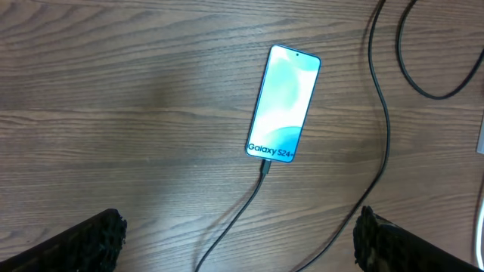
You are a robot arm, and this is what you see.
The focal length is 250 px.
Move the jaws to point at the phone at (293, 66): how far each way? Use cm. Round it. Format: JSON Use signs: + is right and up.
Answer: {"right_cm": 7, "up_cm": 1}
